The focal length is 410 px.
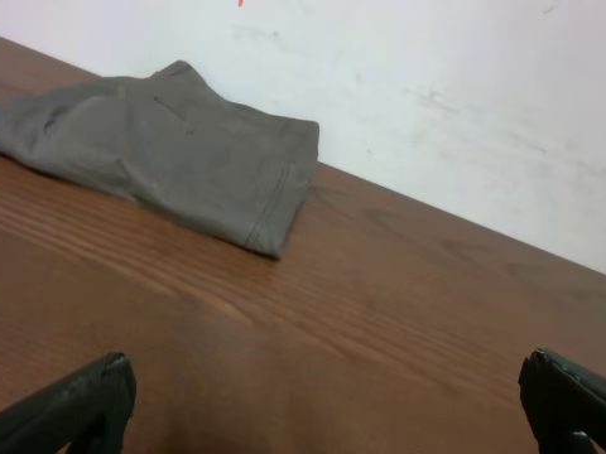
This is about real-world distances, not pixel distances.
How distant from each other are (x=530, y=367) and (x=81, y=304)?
0.28m

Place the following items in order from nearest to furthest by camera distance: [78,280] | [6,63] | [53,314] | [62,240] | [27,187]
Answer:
[53,314] < [78,280] < [62,240] < [27,187] < [6,63]

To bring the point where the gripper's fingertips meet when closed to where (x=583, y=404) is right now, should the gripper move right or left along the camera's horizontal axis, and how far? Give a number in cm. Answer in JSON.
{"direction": "right", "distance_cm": 4.4}

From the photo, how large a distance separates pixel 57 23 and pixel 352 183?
0.46 m

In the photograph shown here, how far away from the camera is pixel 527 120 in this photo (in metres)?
0.53

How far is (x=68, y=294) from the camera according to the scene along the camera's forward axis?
0.950 feet

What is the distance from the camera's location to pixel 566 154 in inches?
21.17

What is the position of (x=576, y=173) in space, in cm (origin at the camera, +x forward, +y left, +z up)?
(54.8, -38.4, 7.5)

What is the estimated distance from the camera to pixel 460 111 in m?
0.54

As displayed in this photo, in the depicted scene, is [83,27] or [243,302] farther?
[83,27]

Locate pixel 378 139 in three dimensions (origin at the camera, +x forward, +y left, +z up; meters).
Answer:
(0.572, -0.106, 0.124)

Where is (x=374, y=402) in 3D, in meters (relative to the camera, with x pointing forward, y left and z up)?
(0.293, -0.052, -0.127)

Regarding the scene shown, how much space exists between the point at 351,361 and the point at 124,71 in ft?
1.67

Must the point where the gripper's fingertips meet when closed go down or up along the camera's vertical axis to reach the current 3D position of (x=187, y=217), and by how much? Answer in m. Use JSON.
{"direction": "up", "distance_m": 0.042}

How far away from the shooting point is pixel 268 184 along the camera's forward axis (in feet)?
1.41

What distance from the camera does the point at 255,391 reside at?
272 mm

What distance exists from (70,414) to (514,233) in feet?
2.12

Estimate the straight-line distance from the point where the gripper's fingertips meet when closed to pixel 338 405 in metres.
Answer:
0.21

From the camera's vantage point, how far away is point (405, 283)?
427 mm

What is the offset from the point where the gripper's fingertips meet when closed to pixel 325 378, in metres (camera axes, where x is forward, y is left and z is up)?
(0.202, -0.011, -0.077)

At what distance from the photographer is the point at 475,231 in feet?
1.92

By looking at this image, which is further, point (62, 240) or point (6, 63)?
point (6, 63)

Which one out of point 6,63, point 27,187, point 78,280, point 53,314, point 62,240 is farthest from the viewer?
point 6,63

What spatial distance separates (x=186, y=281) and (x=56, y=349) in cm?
10.1

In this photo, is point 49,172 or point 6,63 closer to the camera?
point 49,172

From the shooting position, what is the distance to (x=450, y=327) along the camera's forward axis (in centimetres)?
38.9

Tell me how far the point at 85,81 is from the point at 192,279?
1.279 ft
